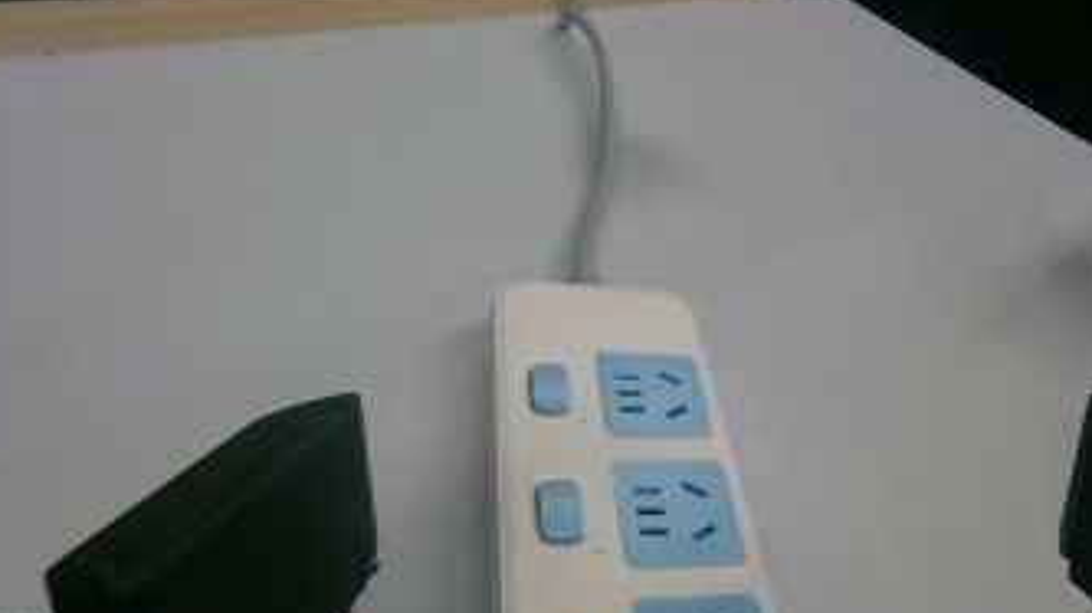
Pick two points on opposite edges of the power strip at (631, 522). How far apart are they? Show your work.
True size: about 7.0 cm
Opposite edges: (497, 525), (749, 521)
Apparent size = sqrt((749 - 497)^2 + (525 - 521)^2) = 252 px
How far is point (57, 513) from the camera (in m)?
0.186
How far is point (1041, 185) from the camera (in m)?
0.471
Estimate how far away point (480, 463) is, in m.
0.227
